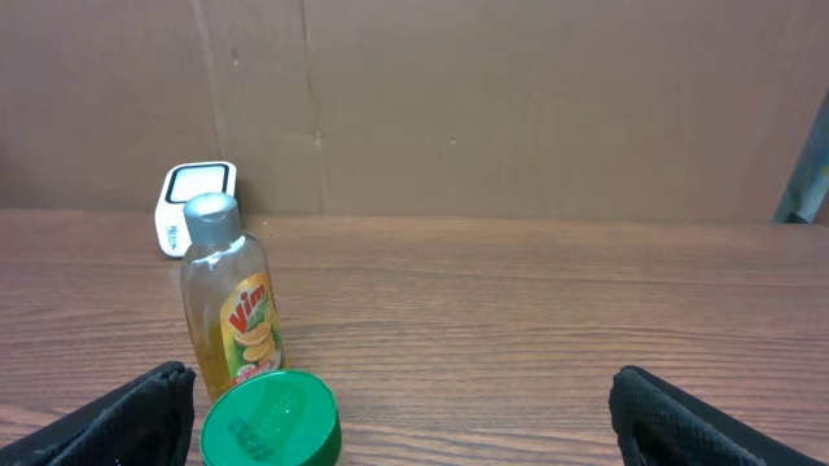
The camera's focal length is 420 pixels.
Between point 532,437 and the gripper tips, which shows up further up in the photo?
the gripper tips

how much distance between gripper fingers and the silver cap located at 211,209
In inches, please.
8.0 in

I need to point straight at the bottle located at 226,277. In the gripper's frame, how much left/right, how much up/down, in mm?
116 mm left, 64 mm down

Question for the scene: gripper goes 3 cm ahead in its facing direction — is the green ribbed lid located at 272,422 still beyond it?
yes

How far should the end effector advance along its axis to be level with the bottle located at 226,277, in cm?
15.4 cm

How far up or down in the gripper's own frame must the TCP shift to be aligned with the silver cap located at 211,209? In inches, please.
0.8 in down

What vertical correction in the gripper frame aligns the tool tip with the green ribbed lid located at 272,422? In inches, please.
4.0 in down

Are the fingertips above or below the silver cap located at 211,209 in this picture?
below

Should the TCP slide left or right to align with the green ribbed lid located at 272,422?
left

